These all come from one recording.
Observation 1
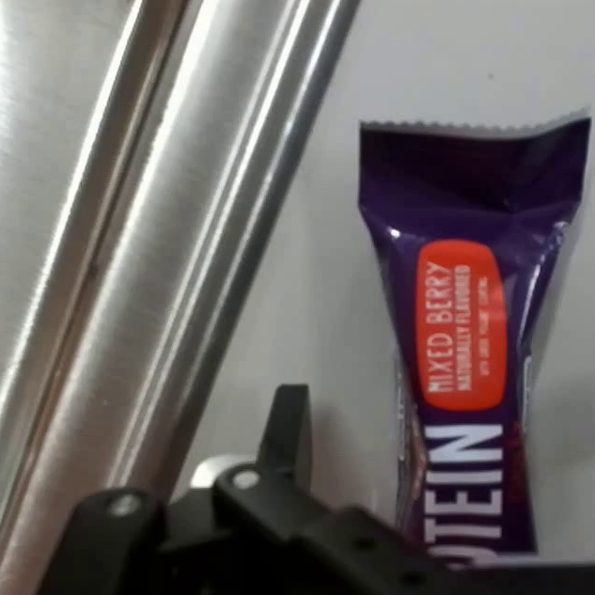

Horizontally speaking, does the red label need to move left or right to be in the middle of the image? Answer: left
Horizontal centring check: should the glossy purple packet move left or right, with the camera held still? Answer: left
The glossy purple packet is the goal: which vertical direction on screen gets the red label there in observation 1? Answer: up
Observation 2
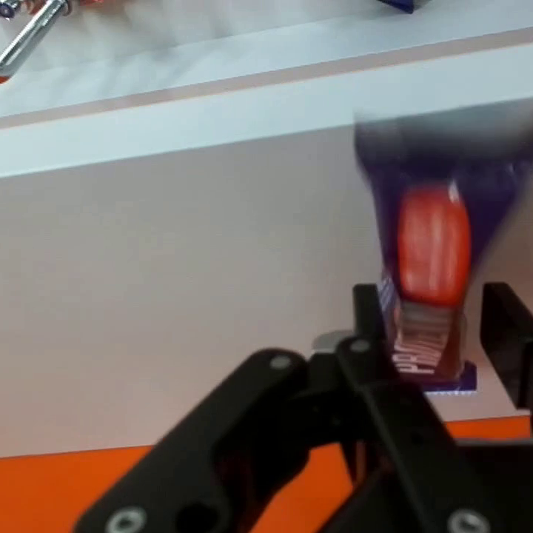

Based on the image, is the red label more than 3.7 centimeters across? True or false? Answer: false
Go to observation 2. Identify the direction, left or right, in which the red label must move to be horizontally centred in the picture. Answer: left
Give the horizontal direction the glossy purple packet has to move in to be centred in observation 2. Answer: left
